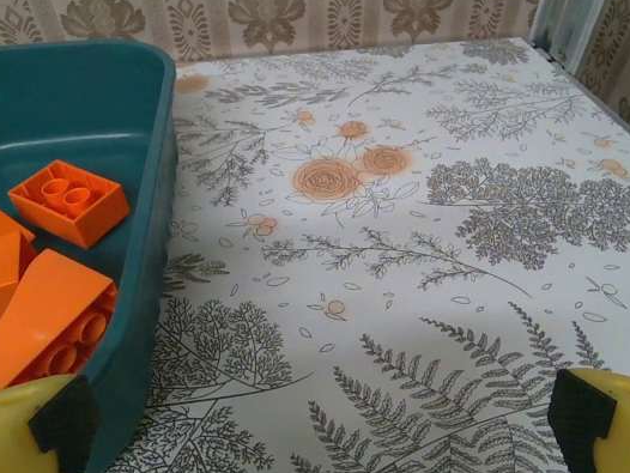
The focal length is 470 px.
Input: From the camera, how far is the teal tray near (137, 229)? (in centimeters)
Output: 16.3 cm
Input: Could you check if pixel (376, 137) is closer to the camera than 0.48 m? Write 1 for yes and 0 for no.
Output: 1
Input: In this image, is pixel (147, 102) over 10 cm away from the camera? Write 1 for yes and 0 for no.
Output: 1
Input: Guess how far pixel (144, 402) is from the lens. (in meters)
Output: 0.175 m
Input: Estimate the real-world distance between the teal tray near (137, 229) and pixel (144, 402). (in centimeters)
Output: 6.5 cm
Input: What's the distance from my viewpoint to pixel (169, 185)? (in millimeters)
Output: 240 mm
